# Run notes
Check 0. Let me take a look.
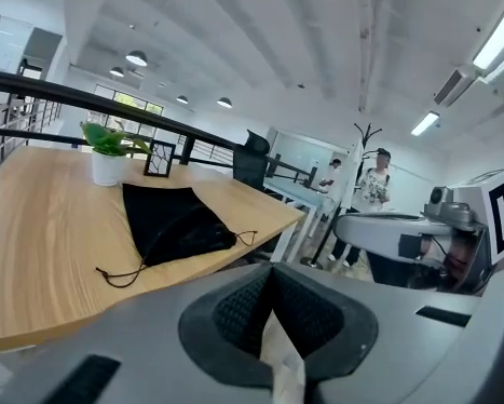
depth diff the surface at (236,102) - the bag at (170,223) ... 5.35 metres
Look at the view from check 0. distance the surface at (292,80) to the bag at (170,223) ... 5.59 metres
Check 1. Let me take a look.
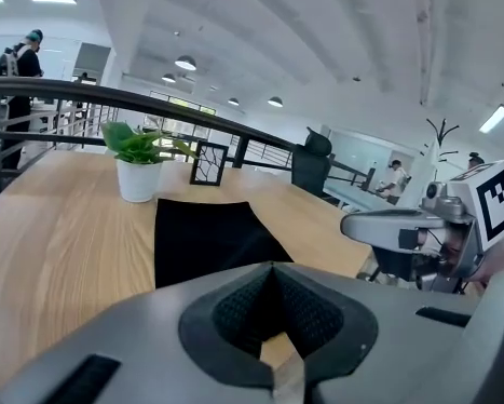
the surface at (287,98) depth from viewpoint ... 5.43 metres
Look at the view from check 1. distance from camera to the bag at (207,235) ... 0.32 metres
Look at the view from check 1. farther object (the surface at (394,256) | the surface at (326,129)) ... the surface at (326,129)
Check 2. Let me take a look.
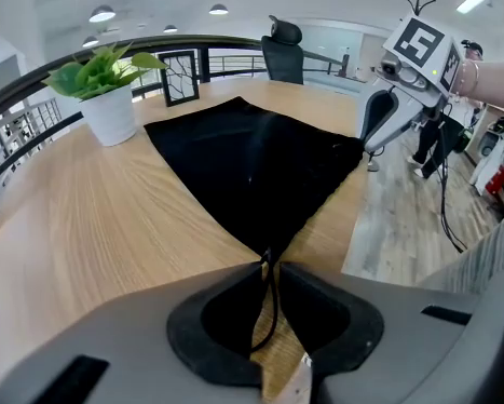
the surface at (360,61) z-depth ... 2.94 metres
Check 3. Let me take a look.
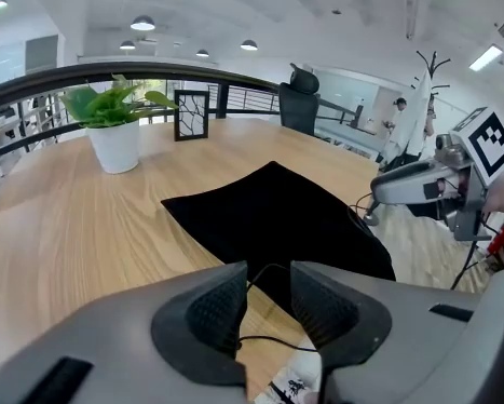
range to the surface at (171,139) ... 0.47 metres
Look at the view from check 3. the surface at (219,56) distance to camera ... 4.93 metres
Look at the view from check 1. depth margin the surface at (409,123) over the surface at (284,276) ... 2.86 metres
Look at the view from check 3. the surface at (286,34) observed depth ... 3.54 metres
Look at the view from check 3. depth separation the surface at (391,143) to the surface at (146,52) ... 2.64 metres
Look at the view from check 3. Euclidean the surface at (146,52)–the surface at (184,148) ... 6.63 metres
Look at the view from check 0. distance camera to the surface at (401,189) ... 3.59 metres
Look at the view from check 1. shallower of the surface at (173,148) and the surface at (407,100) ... the surface at (173,148)
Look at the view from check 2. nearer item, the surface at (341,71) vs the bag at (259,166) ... the bag at (259,166)
